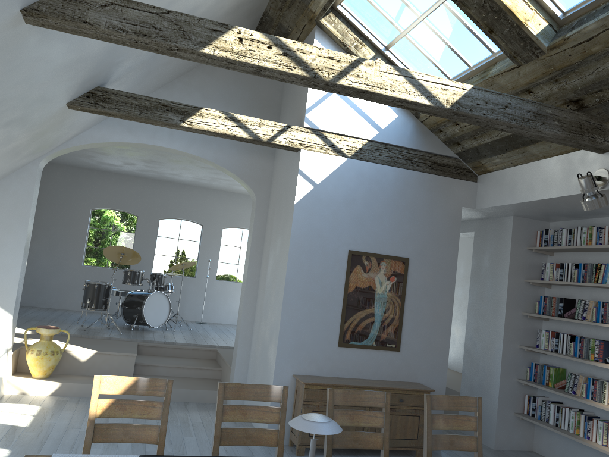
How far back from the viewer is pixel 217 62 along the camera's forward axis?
3568 mm

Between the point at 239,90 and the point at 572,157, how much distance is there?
400cm

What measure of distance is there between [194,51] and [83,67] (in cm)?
159

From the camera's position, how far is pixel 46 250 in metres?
10.7

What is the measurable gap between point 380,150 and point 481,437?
3.23 meters

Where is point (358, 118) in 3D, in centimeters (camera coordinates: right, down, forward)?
(61, -123, 589)

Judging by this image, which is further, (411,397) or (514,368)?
(514,368)

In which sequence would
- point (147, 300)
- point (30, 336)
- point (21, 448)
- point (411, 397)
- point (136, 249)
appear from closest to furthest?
point (21, 448) → point (411, 397) → point (30, 336) → point (147, 300) → point (136, 249)

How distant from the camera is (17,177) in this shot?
600cm

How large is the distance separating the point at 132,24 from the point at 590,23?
3120 millimetres

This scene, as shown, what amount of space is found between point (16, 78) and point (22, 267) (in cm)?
285

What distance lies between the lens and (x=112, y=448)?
15.6ft

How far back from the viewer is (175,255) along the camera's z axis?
11.6m

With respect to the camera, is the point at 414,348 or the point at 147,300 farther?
the point at 147,300

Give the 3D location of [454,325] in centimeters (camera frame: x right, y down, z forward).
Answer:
(259, 168, 912)

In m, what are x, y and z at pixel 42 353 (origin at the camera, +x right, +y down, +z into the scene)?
(-3.10, 1.47, 6.23)

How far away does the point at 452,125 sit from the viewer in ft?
18.9

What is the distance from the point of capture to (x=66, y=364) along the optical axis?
22.0 ft

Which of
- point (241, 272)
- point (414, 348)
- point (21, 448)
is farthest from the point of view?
point (241, 272)

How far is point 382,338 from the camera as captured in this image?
5821 mm

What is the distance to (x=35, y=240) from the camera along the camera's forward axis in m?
10.7

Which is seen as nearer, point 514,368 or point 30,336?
point 514,368

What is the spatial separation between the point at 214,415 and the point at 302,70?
14.2 feet
